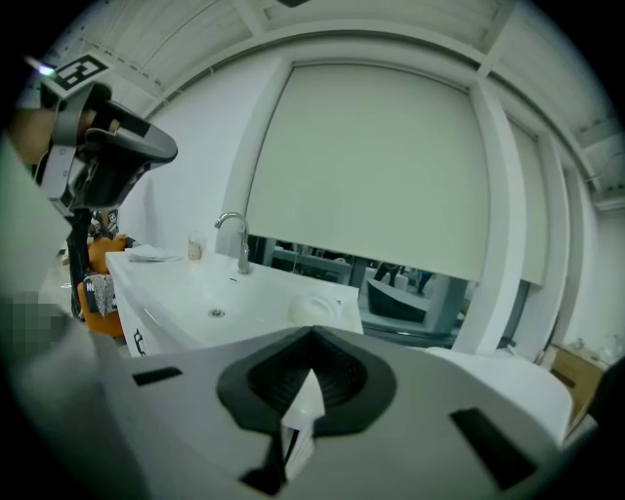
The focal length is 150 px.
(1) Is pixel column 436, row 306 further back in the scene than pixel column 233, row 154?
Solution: yes
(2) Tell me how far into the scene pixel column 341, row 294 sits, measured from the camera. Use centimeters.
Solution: around 52.6 cm
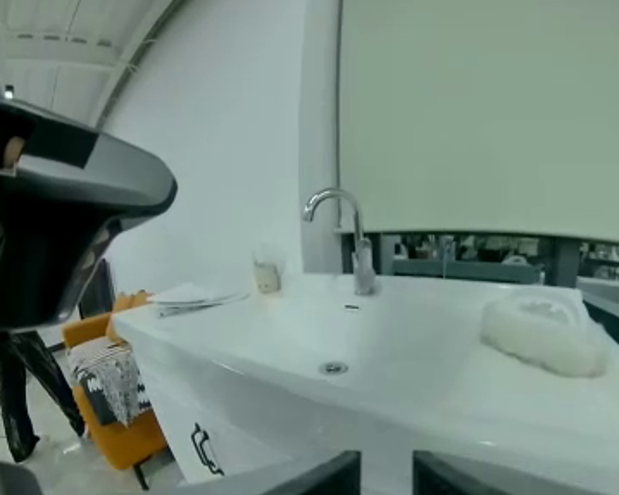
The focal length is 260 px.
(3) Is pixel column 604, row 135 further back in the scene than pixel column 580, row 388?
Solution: yes
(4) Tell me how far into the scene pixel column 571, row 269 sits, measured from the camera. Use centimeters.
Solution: around 48.4 cm
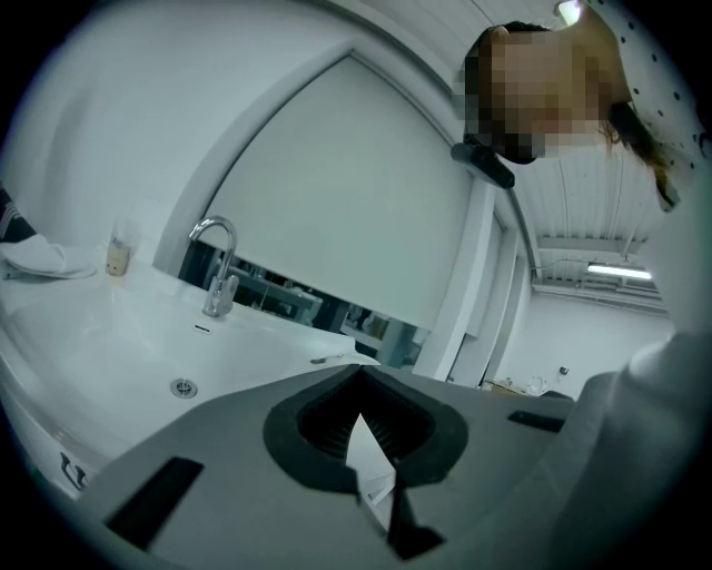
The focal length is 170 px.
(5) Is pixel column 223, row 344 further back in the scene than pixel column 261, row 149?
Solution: no
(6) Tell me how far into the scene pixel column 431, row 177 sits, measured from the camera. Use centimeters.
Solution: around 101.0 cm
